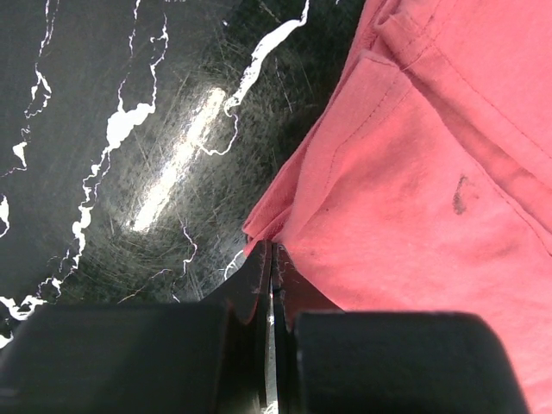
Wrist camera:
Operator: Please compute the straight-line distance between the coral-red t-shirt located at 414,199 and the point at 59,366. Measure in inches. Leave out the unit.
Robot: 5.7
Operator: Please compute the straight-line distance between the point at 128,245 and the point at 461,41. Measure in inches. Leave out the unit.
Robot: 6.9
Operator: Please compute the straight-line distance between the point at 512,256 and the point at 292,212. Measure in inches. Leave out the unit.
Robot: 4.3
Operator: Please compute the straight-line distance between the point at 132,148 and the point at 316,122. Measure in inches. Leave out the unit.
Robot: 3.4
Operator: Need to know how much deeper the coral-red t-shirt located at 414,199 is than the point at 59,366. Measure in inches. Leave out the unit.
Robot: 4.7
